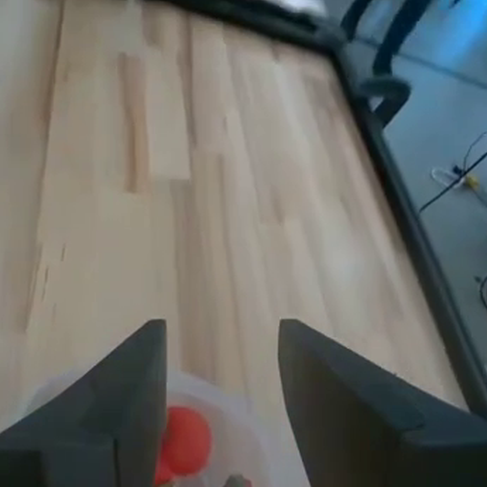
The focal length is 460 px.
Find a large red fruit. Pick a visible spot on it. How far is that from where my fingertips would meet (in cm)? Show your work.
Where the fingertips would meet: at (230, 333), depth ≈ 10.9 cm
Large red fruit: at (187, 431), depth ≈ 27.2 cm
Ahead = object depth − fingertip depth = 27.2 − 10.9 = 16.3 cm
Right of the fingertips ≈ -1.0 cm
Down from the fingertips ≈ 8.6 cm
Distance = √(ahead² + right² + down²) = √(16.3² + (-1.0)² + 8.6²) = 18.5 cm
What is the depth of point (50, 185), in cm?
37.9
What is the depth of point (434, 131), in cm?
259.1
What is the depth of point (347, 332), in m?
0.411
